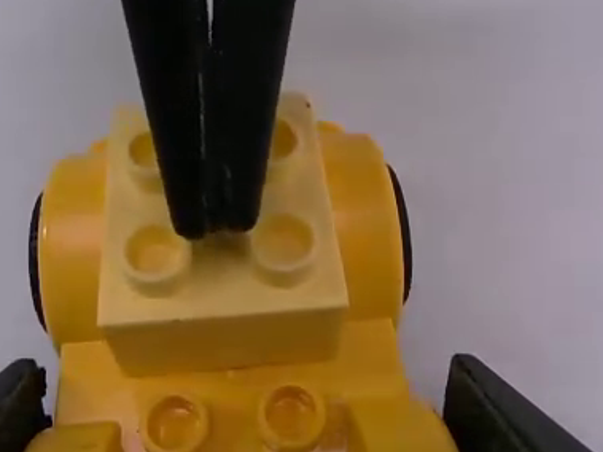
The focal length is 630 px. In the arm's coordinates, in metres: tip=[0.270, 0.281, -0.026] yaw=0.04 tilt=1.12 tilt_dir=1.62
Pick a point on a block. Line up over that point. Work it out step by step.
Block: pixel (255, 298)
Going straight down, the gripper lands at: (249, 395)
Offset right in the image ≈ 0.001 m
Offset up in the image ≈ 0.003 m
Image right, in the arm's axes = (cos(yaw), sin(yaw)) = (cos(0.04), sin(0.04)) = (0.999, 0.040)
Image up, in the arm's axes = (-sin(yaw), cos(yaw)) = (-0.040, 0.999)
Move = offset right × image right + offset up × image up = 0.001 × (0.999, 0.040) + 0.003 × (-0.040, 0.999) = (0.001, 0.003) m
Target = tip + move = (0.270, 0.281) + (0.001, 0.003) = (0.271, 0.284) m
Distance to move = √(0.001² + 0.003²) = 0.003 m
Lined up before the move (within 0.02 m)? 0.003 < 0.02, so yes
